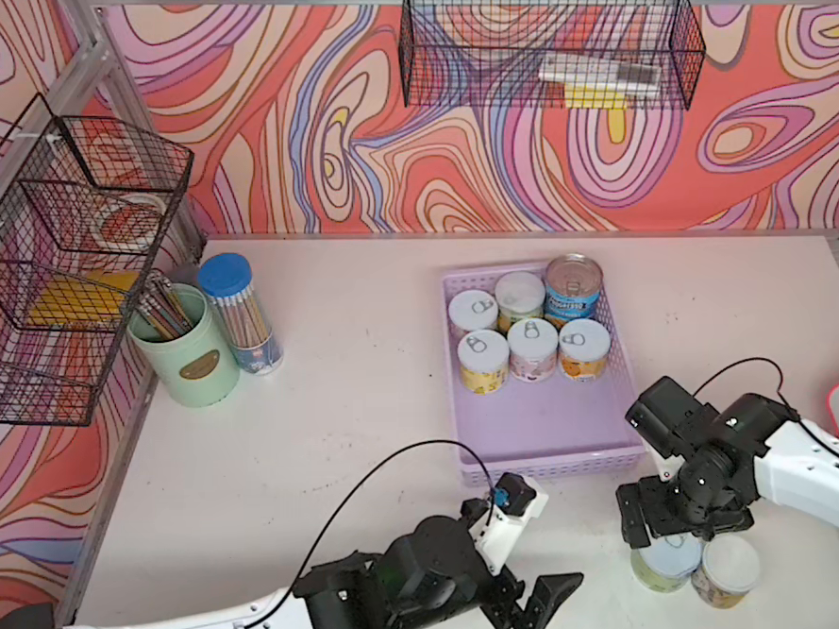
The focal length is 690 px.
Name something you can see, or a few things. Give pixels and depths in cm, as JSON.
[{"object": "yellow item in wire basket", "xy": [92, 298], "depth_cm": 72.5}, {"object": "blue lid pencil jar", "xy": [226, 281], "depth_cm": 90.1}, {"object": "green pencil cup", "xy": [174, 330], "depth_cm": 93.7}]
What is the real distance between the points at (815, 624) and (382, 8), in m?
0.971
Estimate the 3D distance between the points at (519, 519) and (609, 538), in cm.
27.5
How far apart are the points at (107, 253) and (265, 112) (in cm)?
35.0
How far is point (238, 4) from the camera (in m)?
0.946
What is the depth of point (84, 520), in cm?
94.8
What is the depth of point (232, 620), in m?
0.531
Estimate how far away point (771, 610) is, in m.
0.842
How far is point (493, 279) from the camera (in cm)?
107.3
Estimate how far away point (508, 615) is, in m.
0.663
